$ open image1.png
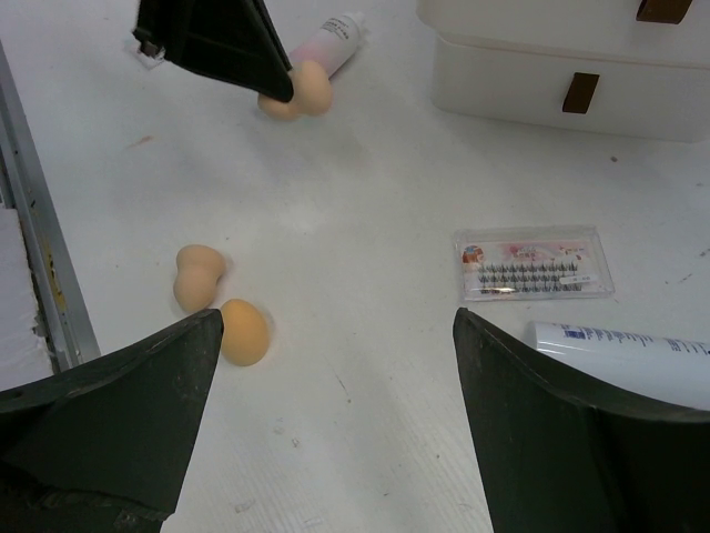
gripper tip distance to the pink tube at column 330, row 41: 40 centimeters.
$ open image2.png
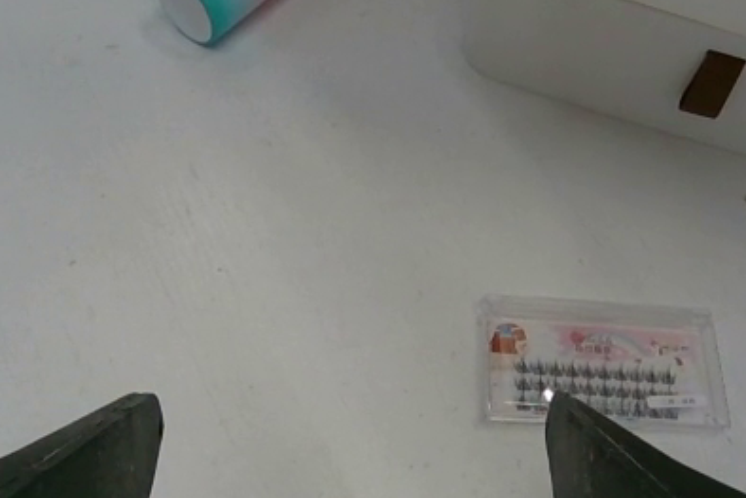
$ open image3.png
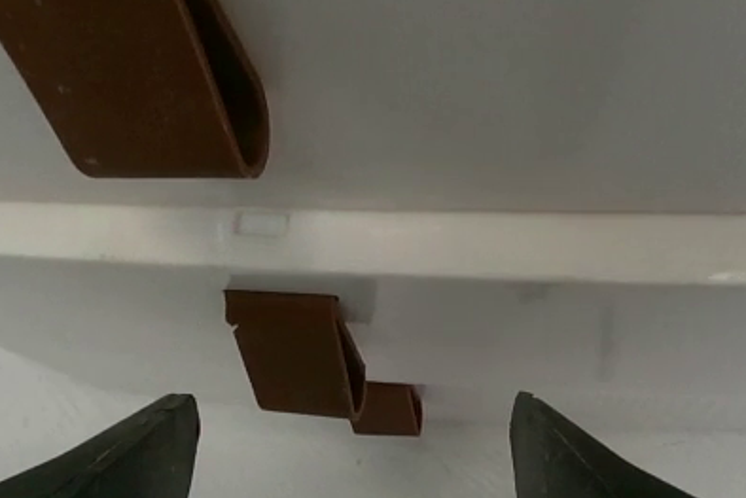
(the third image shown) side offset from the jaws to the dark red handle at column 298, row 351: Left 1 centimeter.
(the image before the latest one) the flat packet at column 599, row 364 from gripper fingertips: 24 centimeters.
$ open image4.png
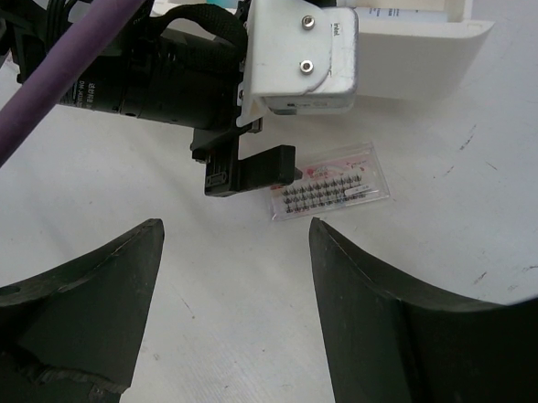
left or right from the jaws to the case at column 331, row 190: Right.
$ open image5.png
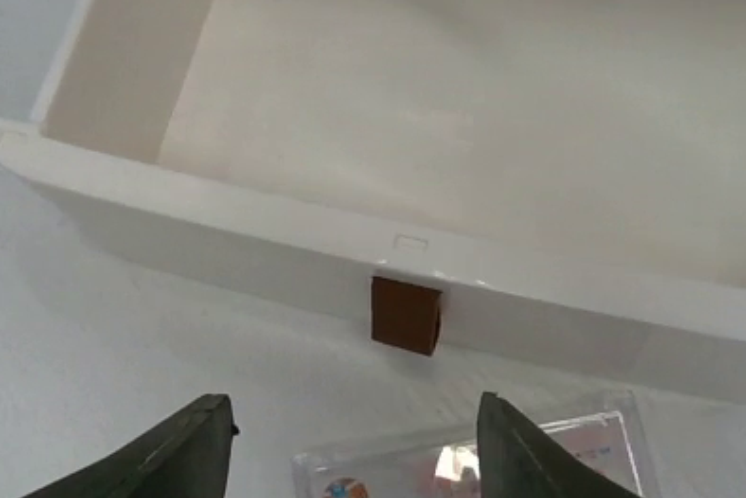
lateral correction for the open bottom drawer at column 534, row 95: Right.
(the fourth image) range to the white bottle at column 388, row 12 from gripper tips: 24 centimeters.
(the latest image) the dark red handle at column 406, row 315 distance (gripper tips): 8 centimeters.
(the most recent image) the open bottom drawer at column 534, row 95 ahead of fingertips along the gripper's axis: 17 centimeters.
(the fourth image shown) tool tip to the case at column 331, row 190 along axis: 15 centimeters.
